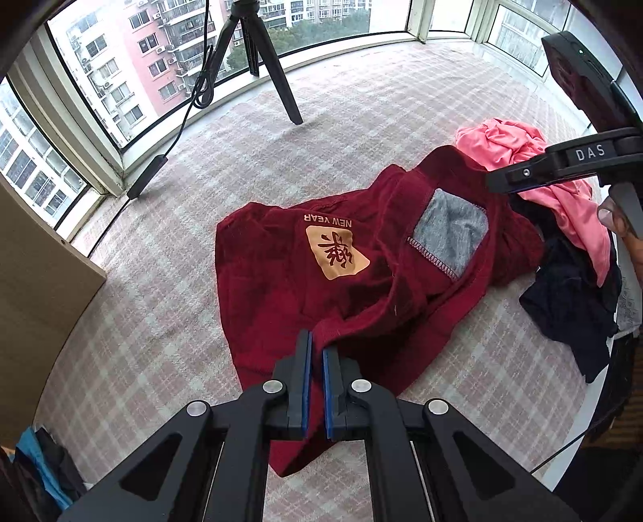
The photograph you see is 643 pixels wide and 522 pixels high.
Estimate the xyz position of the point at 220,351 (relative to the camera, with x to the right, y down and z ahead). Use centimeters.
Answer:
(-8.4, 6.8, 19.5)

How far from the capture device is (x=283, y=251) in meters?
0.200

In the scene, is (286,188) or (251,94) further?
(251,94)

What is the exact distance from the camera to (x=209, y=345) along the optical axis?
0.197 meters

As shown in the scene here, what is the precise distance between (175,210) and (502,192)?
343mm

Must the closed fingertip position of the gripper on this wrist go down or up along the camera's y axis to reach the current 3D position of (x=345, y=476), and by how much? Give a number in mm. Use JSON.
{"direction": "down", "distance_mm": 138}

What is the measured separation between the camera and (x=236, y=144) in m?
0.280

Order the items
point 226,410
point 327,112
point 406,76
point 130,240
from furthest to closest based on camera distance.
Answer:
1. point 406,76
2. point 327,112
3. point 130,240
4. point 226,410

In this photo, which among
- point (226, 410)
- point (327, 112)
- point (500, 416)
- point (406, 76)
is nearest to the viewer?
point (226, 410)

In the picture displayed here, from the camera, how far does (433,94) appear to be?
332mm

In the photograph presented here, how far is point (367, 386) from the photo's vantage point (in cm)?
7.8

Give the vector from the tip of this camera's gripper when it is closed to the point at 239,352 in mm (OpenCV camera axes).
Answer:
(-62, 28, 51)

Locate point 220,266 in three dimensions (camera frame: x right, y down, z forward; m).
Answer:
(-0.086, -0.005, 0.206)

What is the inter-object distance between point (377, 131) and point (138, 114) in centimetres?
36.1

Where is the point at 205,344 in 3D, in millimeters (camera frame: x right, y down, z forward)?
(-100, 64, 197)

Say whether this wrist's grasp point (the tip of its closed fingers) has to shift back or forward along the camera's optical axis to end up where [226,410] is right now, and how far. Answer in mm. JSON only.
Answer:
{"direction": "back", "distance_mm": 61}

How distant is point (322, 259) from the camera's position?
0.190 meters

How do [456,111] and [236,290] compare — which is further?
[456,111]

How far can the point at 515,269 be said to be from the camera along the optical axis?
197mm

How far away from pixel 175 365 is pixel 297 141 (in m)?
0.284

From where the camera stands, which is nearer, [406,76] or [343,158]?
[343,158]

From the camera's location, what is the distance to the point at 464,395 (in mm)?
175

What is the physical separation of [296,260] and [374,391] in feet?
0.439

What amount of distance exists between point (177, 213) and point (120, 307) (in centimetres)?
12.7

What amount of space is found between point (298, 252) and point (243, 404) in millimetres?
140

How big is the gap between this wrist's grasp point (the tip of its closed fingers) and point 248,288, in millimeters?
86

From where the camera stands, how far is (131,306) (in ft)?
0.685
